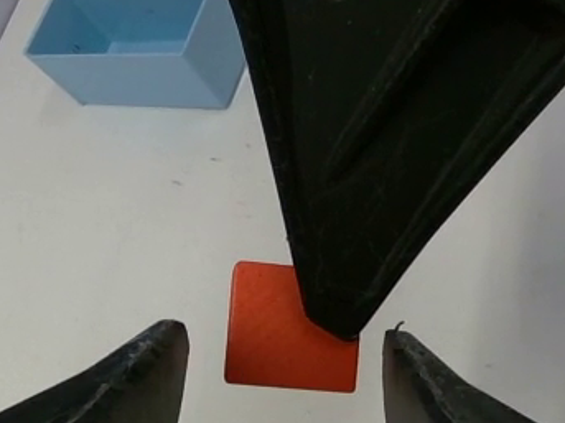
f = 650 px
how far is the spot at pixel (112, 359) from the spot at pixel (397, 257) in real life
Reply in plain English.
Answer:
roughly 6.0 cm
how much further back is the spot at pixel (10, 176) compared to the spot at pixel (392, 262)
Reply in plain English.
Answer:
47.8 cm more distance.
Estimate the distance between the camera and the spot at pixel (252, 399). Reply in plain English.
Answer:
Looks like 41.5 cm.
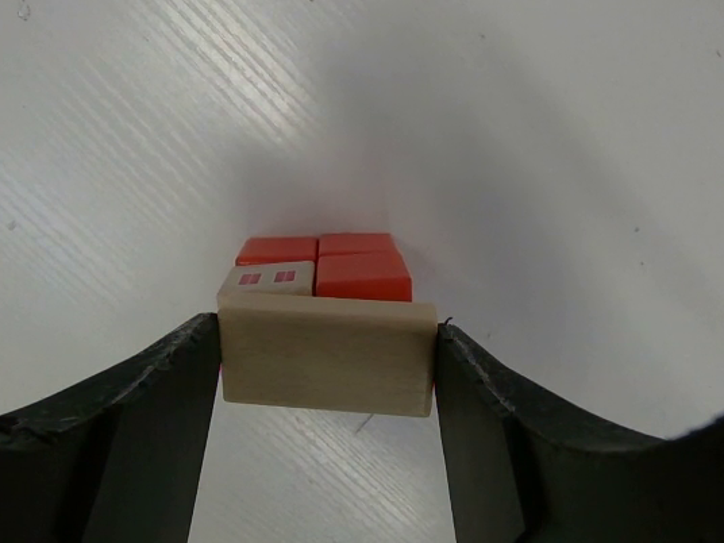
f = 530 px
how far is the spot at pixel (311, 85) from the spot at pixel (555, 384) in real life
Reply in plain English.
Answer:
roughly 17.2 cm
how much further back is the spot at pixel (438, 489) compared to the spot at pixel (328, 309)
Reply in plain English.
Answer:
11.7 cm more distance.
Estimate the distance between the camera and the spot at pixel (681, 305). Reply in plain English.
Answer:
Looks like 24.0 cm.
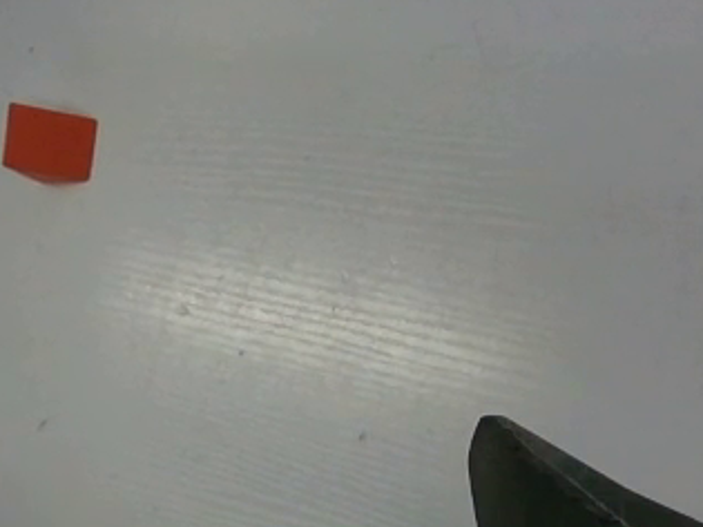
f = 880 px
how far is the spot at pixel (152, 307) from the spot at pixel (30, 10) in real life
Reply in plain English.
Answer:
roughly 16.5 cm
how much further back is the spot at pixel (30, 10) compared to the spot at pixel (648, 30)
Reply in plain English.
Answer:
9.2 cm more distance.
Estimate the distance between the camera and the spot at pixel (467, 523). Reply in plain English.
Answer:
Looks like 30.6 cm.
